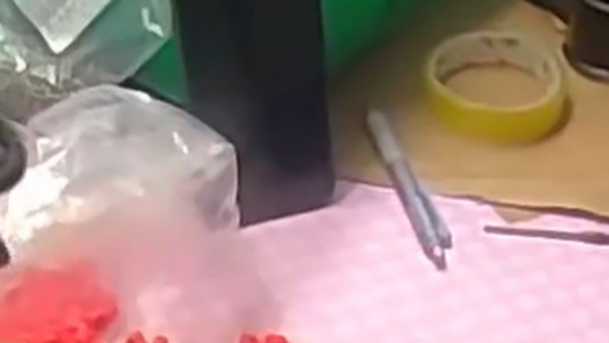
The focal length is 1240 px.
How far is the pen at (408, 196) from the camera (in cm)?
65.5
